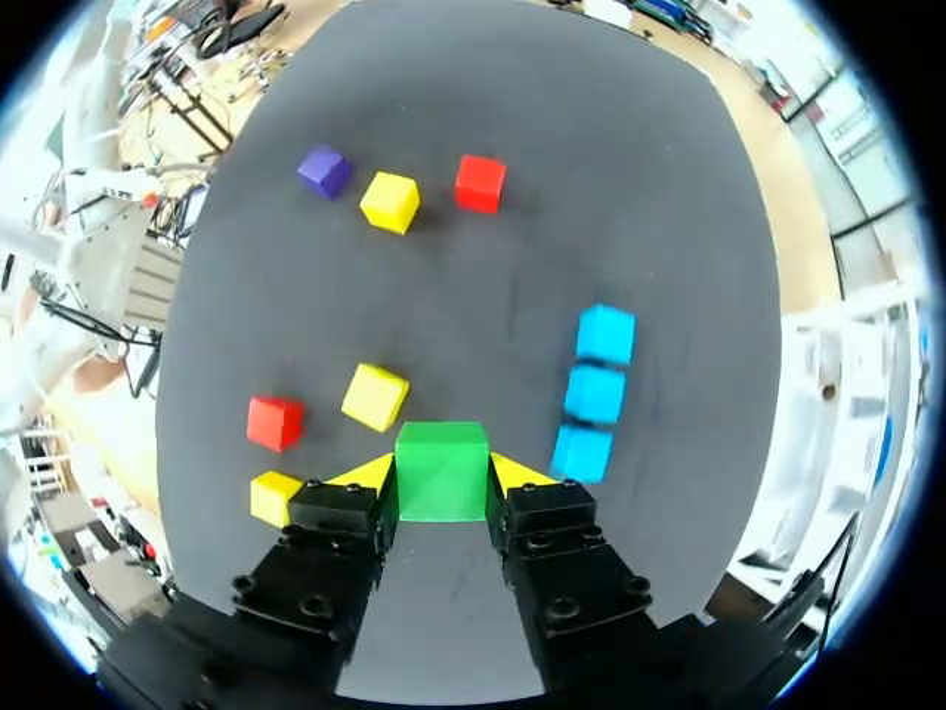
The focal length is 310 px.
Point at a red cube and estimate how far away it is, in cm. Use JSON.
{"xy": [481, 176], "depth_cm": 19.5}
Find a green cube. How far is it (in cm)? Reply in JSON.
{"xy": [441, 457], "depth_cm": 9.4}
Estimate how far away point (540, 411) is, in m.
0.210
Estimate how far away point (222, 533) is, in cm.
20.4
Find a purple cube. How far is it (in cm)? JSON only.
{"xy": [327, 170], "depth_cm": 19.7}
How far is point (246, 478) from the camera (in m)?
0.209
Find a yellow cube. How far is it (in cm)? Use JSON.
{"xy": [376, 395], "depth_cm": 18.2}
